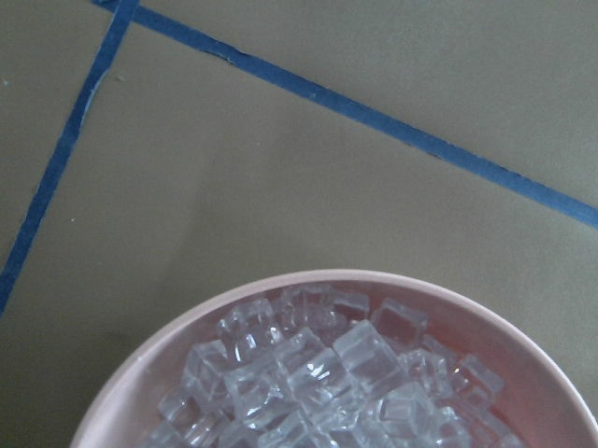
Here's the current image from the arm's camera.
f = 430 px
Depth-wise, point (49,73) exceeds point (248,357) by 5 centimeters.
From the lens, point (406,122) is about 24 centimeters away.
The camera sees point (566,80) at a depth of 24 centimeters.
